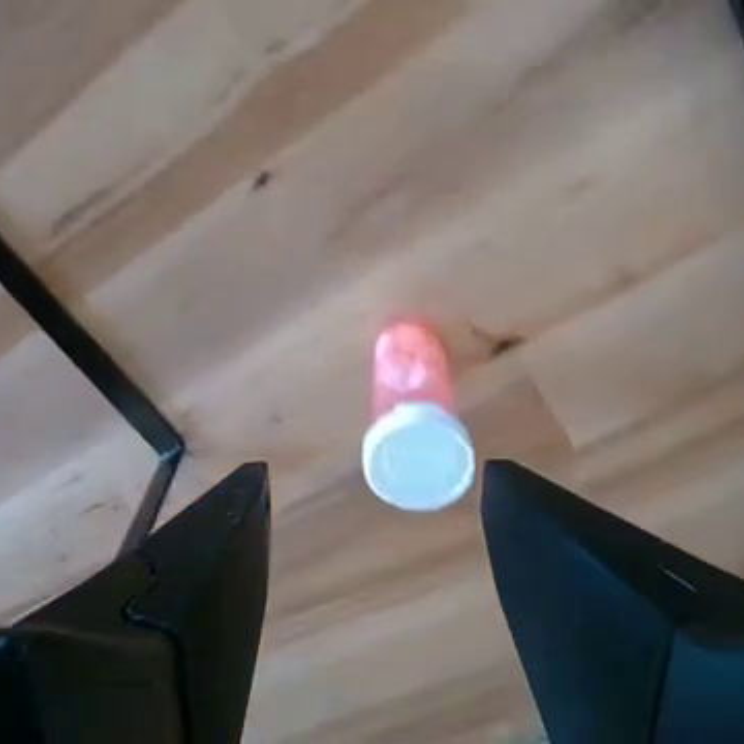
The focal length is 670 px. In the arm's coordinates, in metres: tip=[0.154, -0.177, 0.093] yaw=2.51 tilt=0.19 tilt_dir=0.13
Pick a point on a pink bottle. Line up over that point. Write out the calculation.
Pink bottle: pixel (418, 455)
Where the gripper would land: (407, 265)
Gap right in the image ≈ 0.006 m
Gap up in the image ≈ -0.024 m
Image right, in the arm's axes = (cos(yaw), sin(yaw)) = (cos(2.51), sin(2.51)) = (-0.807, 0.590)
Image up, in the arm's axes = (-sin(yaw), cos(yaw)) = (-0.590, -0.807)
Move = gap right × image right + gap up × image up = 0.006 × (-0.807, 0.590) + (-0.024) × (-0.590, -0.807) = (0.009, 0.023) m
Target = tip + move = (0.154, -0.177) + (0.009, 0.023) = (0.163, -0.154) m
Distance to move = √(0.009² + 0.023²) = 0.025 m
Lined up before moving (within 0.02 m)? 0.025 ≥ 0.02, so no
